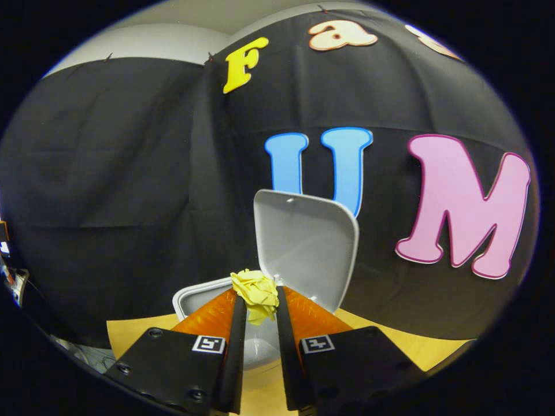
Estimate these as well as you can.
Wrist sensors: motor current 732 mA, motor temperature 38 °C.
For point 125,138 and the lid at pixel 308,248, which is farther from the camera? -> point 125,138
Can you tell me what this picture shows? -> A gripper holds a crumpled yellow wad by an open grey container on a table, with large colourful letters on a black cloth backdrop behind it.
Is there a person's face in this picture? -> No, there isn't.
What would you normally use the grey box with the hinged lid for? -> It is normally used for storing things and keeping them covered.
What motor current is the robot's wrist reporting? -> 732 mA
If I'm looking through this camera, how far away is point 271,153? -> 54.1 centimetres
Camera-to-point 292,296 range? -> 11.8 centimetres
